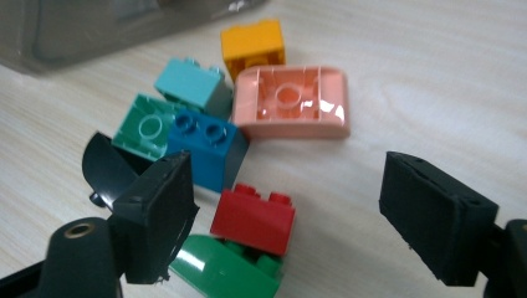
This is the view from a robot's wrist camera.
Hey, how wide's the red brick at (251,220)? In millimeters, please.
19

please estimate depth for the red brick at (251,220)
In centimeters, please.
10.9

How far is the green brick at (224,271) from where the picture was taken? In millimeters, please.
103

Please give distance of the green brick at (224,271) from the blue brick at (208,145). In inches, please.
2.1

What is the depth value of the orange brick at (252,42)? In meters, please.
0.137

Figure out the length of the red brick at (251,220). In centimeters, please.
3.2

